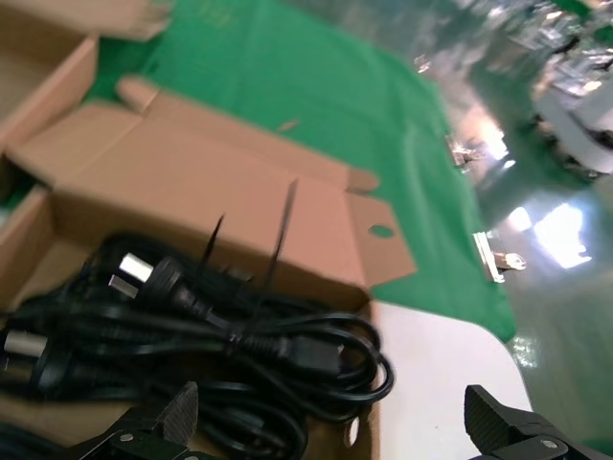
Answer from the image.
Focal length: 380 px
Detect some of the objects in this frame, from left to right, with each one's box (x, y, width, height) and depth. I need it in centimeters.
brown cardboard box: [0, 104, 415, 356]; 28.2 cm
brown cardboard box: [0, 5, 98, 193]; 37.1 cm
green cloth: [90, 0, 425, 340]; 55.3 cm

